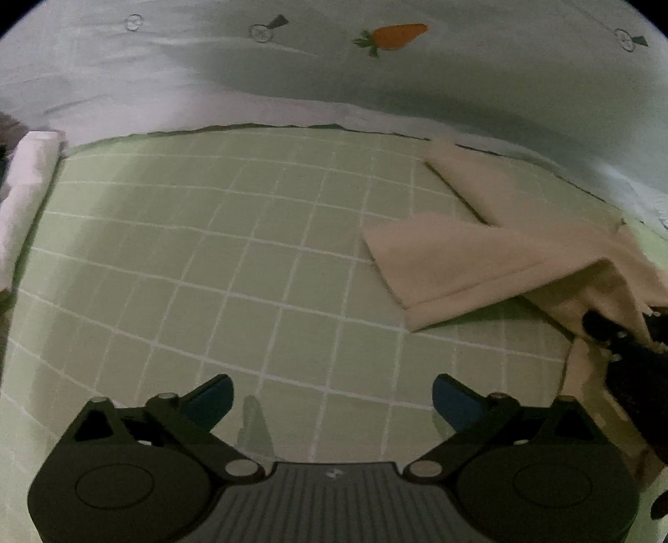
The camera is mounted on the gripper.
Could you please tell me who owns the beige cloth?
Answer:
I'm sorry, but the photo can't show who owns it.
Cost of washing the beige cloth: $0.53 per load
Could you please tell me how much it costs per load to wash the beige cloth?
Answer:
It costs $0.53 per load.
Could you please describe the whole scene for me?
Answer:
A green surface with white grid lines fills most of the view, with a crumpled beige cloth lying on its right side. A pale printed fabric runs across the top, and a dark gripper with two fingers is visible along the bottom.
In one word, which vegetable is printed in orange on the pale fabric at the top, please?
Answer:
Carrot
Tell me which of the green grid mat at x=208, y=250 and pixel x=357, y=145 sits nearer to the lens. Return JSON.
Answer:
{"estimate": "green grid mat at x=208, y=250"}
